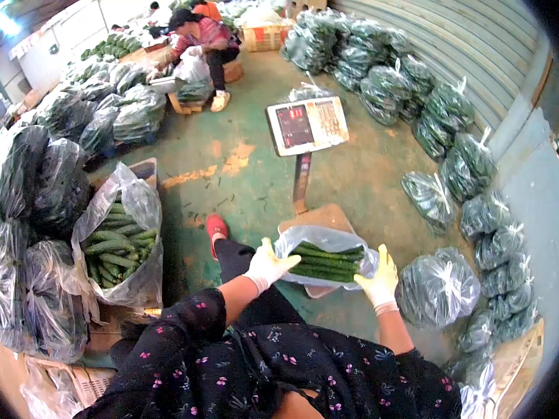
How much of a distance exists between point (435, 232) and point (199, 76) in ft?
6.040

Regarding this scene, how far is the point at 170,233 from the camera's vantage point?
96.6 cm

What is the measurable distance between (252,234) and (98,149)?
48.17 inches

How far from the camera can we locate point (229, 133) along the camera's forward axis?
1.302 m

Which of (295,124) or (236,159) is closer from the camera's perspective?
(295,124)

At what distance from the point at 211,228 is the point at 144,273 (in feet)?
1.250

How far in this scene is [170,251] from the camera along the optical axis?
0.928 metres

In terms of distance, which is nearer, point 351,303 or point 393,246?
point 351,303

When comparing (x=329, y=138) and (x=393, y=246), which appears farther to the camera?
(x=393, y=246)

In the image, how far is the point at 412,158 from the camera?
4.035 feet

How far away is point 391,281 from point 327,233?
0.949 feet

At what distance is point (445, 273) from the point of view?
0.652 meters

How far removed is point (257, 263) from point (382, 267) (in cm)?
31.7

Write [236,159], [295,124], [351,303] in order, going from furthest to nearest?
[236,159] → [351,303] → [295,124]

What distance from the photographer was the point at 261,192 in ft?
3.515

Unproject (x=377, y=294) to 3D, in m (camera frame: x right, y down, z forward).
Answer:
(0.240, 0.207, 0.451)

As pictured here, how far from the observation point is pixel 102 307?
0.500m

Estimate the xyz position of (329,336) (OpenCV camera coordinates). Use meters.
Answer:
(0.071, 0.174, 0.250)

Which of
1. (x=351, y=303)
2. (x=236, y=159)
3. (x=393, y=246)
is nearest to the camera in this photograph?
(x=351, y=303)

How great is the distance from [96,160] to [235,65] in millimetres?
1381

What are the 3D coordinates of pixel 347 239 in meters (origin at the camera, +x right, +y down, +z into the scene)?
(0.221, 0.097, 0.672)

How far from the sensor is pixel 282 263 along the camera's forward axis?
0.485m

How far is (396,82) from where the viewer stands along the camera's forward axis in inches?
42.78
